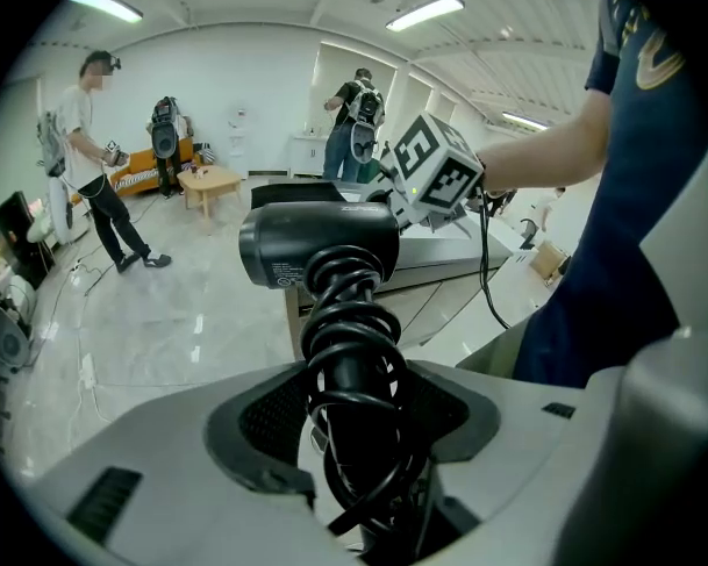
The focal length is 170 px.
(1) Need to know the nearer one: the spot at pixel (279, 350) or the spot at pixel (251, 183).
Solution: spot at pixel (279, 350)
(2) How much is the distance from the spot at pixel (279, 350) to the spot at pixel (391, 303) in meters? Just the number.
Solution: 0.75
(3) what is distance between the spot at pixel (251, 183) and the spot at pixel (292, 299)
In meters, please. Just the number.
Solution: 3.17
